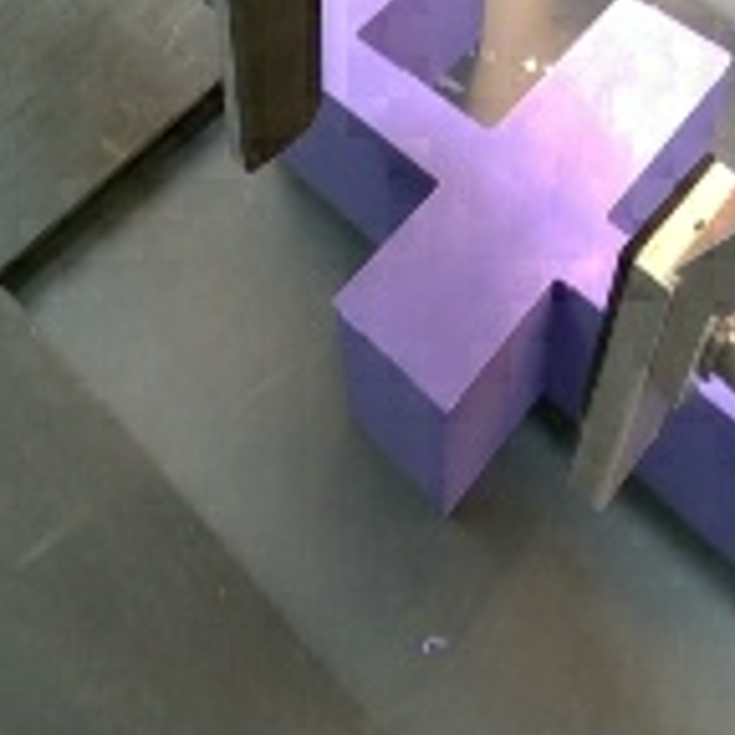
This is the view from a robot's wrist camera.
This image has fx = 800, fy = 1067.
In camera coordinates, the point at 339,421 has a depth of 18.2cm.
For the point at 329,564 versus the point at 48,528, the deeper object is the point at 329,564.
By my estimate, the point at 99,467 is 15.8cm from the camera.
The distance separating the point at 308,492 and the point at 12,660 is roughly 7.6cm.
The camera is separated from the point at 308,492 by 17.4cm.
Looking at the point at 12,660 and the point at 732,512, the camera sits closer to the point at 12,660.
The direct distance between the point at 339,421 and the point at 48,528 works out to 6.9cm.
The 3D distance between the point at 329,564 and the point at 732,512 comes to 8.0cm.
